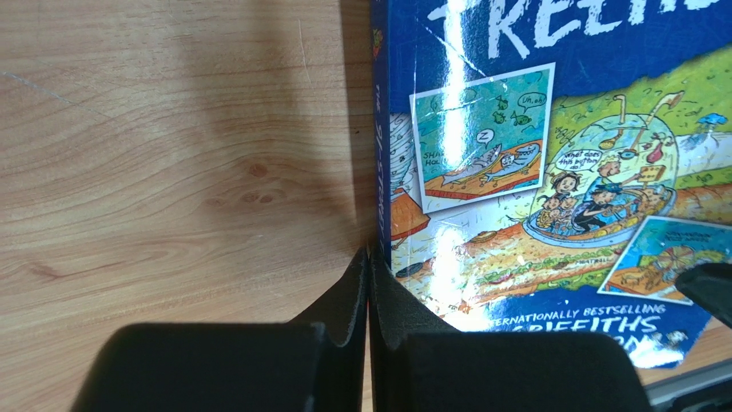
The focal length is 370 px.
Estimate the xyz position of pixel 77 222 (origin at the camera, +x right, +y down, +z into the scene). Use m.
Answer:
(-0.092, 0.004, 0.114)

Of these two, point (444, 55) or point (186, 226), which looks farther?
point (186, 226)

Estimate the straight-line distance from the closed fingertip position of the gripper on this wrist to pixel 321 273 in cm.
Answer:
2.1

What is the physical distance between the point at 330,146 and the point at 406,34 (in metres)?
0.045

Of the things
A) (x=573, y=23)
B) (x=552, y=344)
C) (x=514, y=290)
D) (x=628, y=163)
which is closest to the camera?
(x=552, y=344)

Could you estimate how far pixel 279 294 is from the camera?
0.154 m

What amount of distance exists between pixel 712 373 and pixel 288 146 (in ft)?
1.497

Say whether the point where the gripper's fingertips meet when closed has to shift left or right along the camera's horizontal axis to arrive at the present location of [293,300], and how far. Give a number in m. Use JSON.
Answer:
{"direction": "left", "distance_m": 0.032}

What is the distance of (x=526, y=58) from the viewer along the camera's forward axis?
9.3 centimetres

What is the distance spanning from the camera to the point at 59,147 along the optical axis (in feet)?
0.331

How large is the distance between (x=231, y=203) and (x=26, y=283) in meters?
0.073

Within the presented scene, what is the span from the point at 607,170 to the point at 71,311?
0.622 feet

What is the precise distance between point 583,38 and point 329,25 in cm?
6.5

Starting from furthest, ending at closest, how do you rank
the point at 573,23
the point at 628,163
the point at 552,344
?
1. the point at 628,163
2. the point at 573,23
3. the point at 552,344

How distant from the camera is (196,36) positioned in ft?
0.308

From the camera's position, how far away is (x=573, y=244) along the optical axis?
0.420 feet

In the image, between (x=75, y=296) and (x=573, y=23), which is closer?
(x=573, y=23)

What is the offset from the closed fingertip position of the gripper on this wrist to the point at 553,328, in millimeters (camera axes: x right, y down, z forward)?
(75, 29, 0)

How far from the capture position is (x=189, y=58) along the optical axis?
0.096m

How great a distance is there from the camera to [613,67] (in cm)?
9.7

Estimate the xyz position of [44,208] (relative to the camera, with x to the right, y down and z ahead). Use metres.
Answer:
(-0.097, 0.000, 0.109)

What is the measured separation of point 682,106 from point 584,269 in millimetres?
60

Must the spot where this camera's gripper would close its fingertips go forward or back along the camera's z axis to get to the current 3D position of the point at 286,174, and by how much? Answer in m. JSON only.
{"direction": "back", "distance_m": 0.027}

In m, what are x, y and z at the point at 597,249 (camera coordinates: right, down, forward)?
(0.080, 0.014, 0.130)

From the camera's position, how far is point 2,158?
0.099m

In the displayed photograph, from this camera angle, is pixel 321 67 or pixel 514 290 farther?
pixel 514 290

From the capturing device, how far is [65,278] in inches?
4.92
